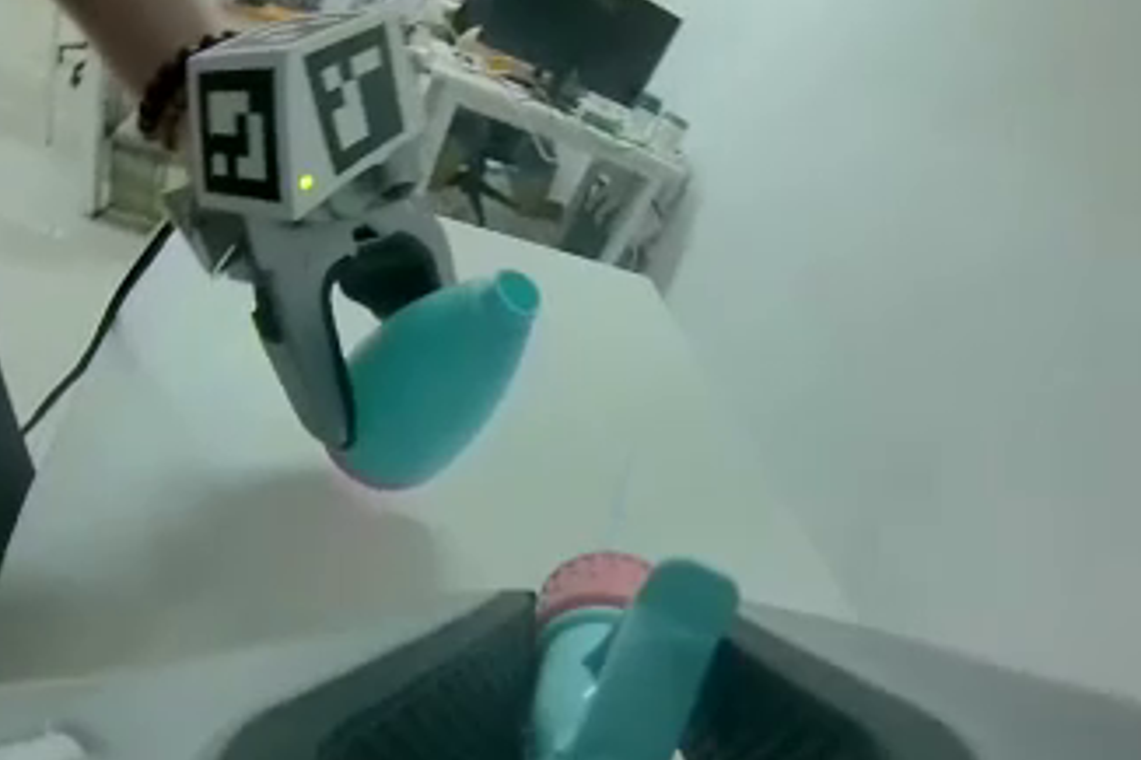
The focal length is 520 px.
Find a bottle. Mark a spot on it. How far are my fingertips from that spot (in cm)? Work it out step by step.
Where the fingertips would meet: pixel (581, 580), depth ≈ 10.7 cm
Bottle: pixel (435, 376), depth ≈ 23.4 cm
Forward = object depth - fingertip depth = 23.4 - 10.7 = 12.7 cm
Right of the fingertips ≈ -7.5 cm
Down from the fingertips ≈ -3.3 cm
Straight-line distance = √(forward² + right² + down²) = √(12.7² + (-7.5)² + (-3.3)²) = 15.1 cm
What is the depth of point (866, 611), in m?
1.034
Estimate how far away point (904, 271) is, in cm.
113.0
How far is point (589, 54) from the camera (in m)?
1.602
